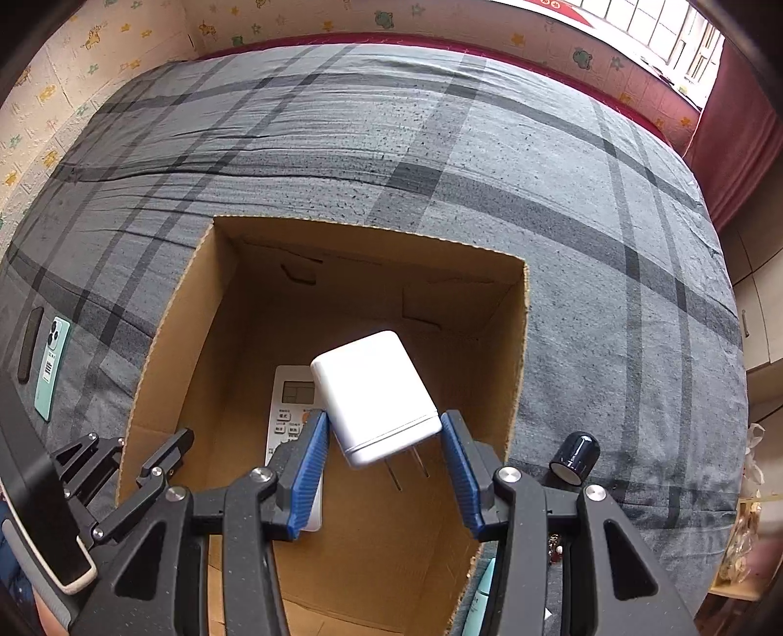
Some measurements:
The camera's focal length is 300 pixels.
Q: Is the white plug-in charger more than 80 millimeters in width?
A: no
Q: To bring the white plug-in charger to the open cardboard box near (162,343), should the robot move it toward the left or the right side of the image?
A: left
